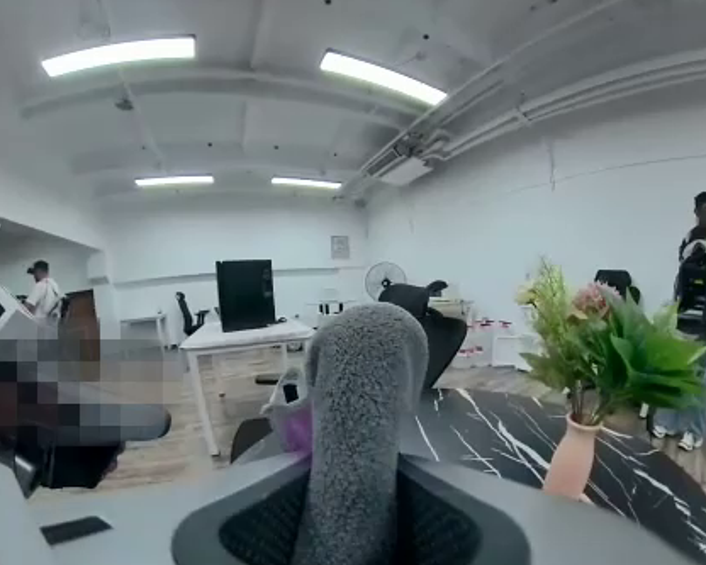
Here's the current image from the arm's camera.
Question: depth of the spot at (525,260)
Answer: The depth is 2.68 m.

Question: how much further is the spot at (236,201) than the spot at (579,226) from the cam
Answer: by 2.93 m

Question: In terms of distance from the camera, does the spot at (384,153) exceed the spot at (228,228)?
Answer: No.

Question: For this image, determine the depth of the spot at (280,241).
Answer: Roughly 5.36 m from the viewpoint.

Question: Estimate the camera's range to the spot at (145,255).
Answer: I'd say 4.33 m.

